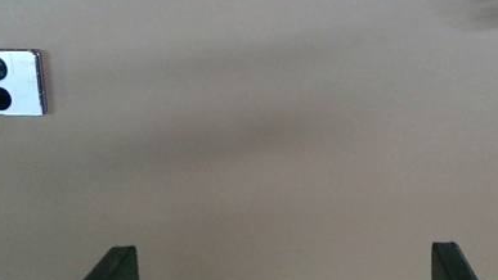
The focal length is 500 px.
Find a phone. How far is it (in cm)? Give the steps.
Position in the image: (13, 84)
Edge pixels: (12, 49), (12, 116)
Apparent size = 116 - 49 = 67 px
Actual size ≈ 8.7 cm
Depth = focal length * actual size / apparent size = 500 * 8.7 / 67 = 64.9 cm
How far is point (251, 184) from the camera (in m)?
0.658
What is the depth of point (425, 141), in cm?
63.4
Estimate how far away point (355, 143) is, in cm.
63.9
